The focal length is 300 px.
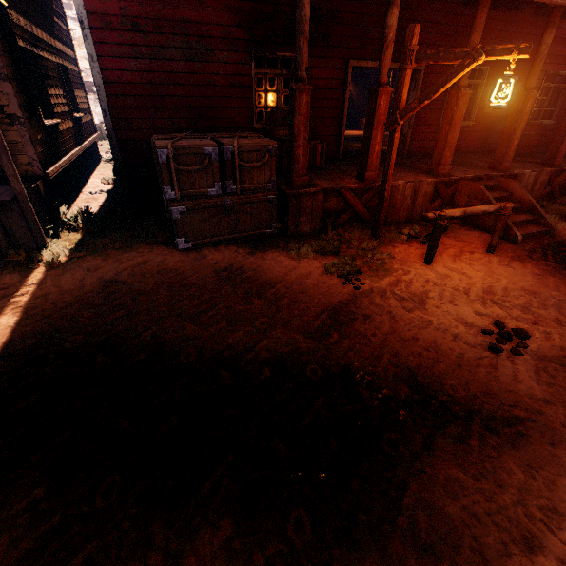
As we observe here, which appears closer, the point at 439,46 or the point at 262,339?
the point at 262,339

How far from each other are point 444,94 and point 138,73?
8.44 meters

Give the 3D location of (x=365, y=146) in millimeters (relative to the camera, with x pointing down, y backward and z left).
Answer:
(-2743, -6248, -1674)

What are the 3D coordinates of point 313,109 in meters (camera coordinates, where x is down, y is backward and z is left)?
(-4.52, -8.11, -0.80)

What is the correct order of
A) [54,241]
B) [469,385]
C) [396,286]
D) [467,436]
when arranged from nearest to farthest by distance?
[467,436] → [469,385] → [396,286] → [54,241]

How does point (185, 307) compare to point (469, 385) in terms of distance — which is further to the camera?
point (185, 307)

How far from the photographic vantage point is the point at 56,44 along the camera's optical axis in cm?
1000

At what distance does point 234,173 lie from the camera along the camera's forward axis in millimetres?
5629

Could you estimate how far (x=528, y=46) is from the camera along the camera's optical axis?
3926mm

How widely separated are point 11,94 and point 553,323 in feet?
31.9

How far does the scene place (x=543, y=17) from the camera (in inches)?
366

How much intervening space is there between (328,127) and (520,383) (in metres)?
7.63

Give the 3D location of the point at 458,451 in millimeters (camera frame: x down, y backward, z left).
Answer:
(1384, -2472, -1437)

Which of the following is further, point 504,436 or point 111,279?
point 111,279

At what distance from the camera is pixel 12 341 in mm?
3518

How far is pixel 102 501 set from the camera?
6.89ft

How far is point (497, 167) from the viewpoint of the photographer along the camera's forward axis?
776cm

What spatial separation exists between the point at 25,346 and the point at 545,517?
503 centimetres

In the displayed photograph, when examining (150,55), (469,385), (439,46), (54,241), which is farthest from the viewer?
(439,46)

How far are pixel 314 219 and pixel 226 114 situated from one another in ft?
11.6

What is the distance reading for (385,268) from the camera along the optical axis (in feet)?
17.1

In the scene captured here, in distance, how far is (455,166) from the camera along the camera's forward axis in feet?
26.6

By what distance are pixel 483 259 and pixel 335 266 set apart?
284 cm
